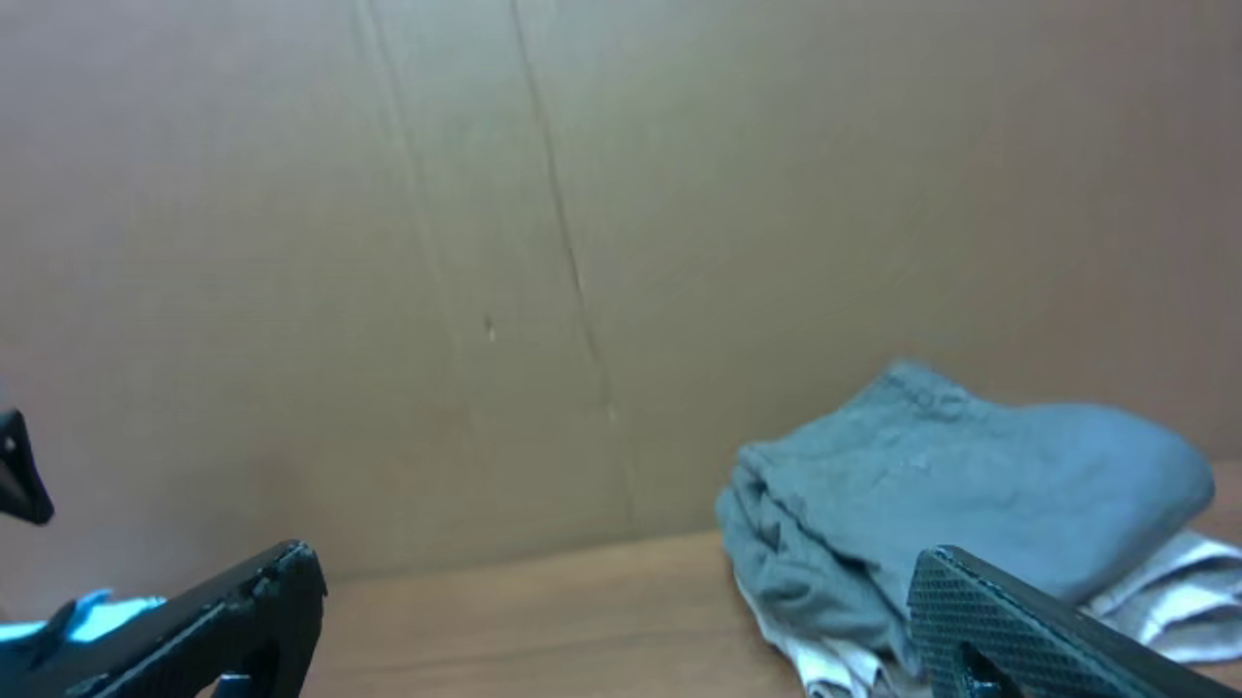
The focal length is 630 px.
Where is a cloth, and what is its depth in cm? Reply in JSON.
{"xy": [1050, 485], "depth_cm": 40.8}
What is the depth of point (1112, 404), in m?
0.607
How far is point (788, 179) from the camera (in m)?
0.598
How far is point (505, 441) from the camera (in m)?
0.675
